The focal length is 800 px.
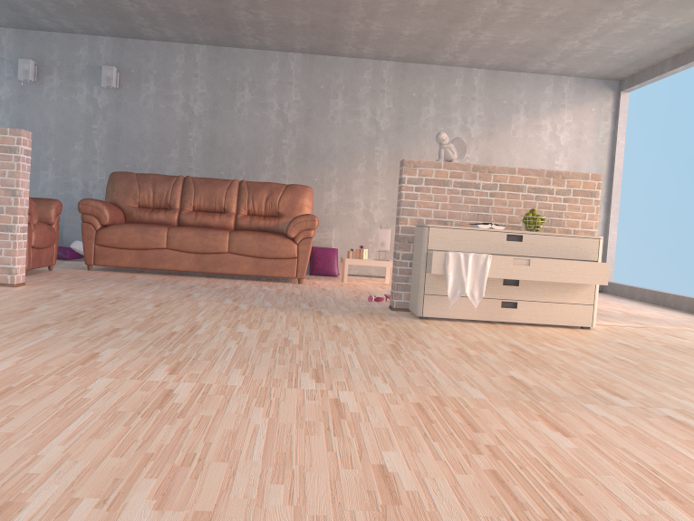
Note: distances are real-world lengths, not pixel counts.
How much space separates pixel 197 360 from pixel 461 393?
41.0 inches

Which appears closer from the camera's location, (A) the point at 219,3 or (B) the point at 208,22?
(A) the point at 219,3

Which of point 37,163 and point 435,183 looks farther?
point 37,163

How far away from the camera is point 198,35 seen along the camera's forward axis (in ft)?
28.2

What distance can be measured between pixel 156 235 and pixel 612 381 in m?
5.01

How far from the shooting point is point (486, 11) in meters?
6.84

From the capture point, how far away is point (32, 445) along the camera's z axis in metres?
1.88

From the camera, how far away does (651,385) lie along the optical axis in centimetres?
326

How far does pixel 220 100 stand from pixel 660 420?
7286mm

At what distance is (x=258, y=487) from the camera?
5.53ft

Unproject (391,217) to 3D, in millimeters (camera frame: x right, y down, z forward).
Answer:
(517, -499, 9230)

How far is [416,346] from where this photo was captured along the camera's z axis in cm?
392

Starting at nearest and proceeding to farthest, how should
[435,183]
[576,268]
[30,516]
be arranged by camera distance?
[30,516]
[576,268]
[435,183]

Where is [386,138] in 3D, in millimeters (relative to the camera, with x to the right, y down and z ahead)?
(451, -1396, 9181)

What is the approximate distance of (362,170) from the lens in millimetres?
9183

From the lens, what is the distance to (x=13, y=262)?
5432mm

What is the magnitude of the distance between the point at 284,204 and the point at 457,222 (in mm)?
2908

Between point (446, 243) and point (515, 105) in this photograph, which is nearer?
point (446, 243)

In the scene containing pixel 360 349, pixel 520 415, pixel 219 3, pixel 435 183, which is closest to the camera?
pixel 520 415

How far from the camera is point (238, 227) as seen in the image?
315 inches

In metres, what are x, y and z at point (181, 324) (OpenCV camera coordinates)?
(-0.85, 0.33, 4.13)

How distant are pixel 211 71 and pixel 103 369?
6715mm

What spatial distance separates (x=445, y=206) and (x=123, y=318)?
2393mm
